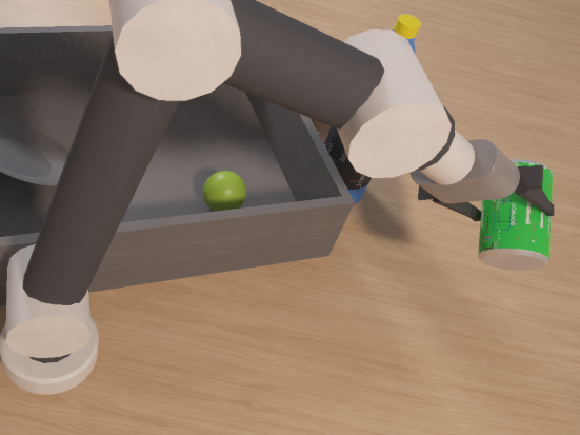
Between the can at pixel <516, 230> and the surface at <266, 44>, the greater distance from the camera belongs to the can at pixel <516, 230>.
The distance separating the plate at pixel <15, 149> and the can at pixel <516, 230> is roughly 67.6 cm.
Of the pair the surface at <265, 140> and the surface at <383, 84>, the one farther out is the surface at <265, 140>.
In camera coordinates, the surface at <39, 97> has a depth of 107.0 cm.
